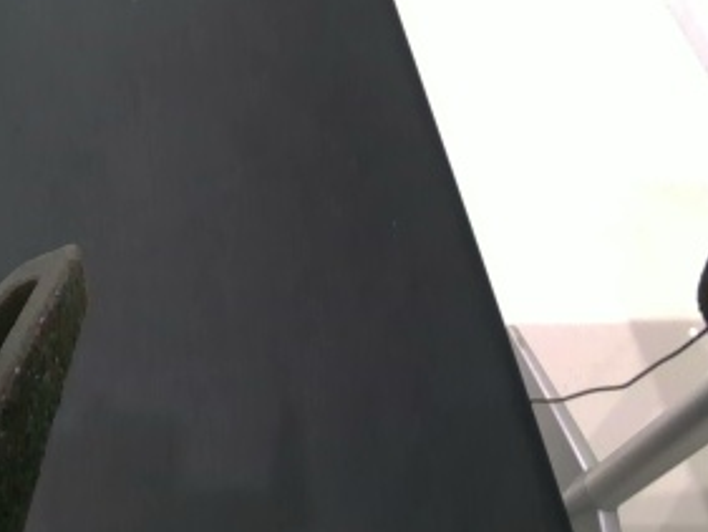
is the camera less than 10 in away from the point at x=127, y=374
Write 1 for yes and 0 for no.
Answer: 0
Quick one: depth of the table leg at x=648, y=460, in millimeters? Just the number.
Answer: 1017
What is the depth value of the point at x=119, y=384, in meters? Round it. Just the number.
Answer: 0.42
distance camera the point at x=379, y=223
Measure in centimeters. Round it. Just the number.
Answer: 53
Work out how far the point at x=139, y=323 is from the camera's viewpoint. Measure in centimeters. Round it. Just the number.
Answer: 44
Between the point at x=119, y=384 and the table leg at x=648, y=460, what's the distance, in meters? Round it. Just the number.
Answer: 0.79
